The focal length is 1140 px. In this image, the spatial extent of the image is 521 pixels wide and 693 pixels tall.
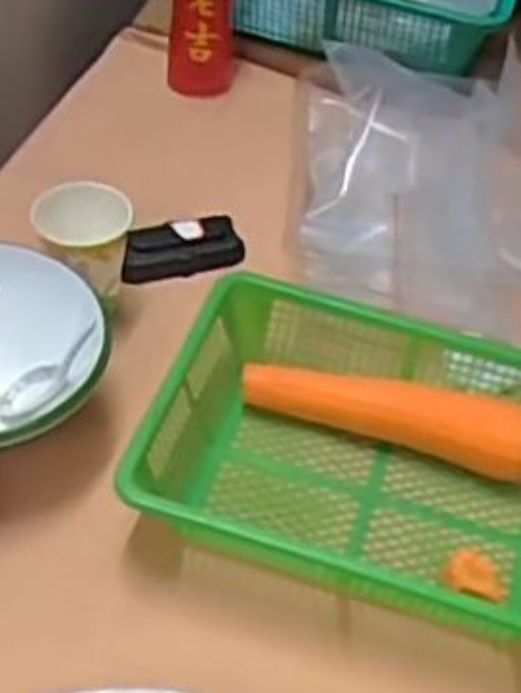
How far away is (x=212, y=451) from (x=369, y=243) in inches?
7.42

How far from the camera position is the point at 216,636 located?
71.8 centimetres

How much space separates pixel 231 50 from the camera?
3.745 feet

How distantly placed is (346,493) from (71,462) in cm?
20.0

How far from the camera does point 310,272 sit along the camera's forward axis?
2.848 ft

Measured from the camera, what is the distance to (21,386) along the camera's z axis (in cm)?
80.7

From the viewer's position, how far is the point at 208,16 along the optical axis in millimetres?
1052

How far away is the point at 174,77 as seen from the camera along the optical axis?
108.5cm

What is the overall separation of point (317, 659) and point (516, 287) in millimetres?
306

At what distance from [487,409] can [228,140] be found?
1.594ft

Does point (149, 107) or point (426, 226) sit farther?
point (149, 107)

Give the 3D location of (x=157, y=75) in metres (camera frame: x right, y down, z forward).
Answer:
(-0.104, -0.273, 1.145)

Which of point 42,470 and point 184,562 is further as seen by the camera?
point 42,470

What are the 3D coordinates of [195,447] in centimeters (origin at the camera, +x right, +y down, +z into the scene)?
(-4.4, 6.9, 78.1)

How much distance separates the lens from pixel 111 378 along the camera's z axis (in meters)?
0.854

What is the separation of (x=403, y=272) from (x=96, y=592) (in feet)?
1.052

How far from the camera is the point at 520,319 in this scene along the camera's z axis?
0.871 m

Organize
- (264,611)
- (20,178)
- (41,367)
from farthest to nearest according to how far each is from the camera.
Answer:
(20,178) > (41,367) > (264,611)

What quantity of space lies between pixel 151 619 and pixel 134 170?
1.887ft

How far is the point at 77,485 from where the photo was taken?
83.5cm

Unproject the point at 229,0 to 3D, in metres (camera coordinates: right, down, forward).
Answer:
(-0.029, -0.330, 1.080)

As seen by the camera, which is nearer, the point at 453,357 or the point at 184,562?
the point at 184,562

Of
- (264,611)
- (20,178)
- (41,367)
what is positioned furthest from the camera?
(20,178)
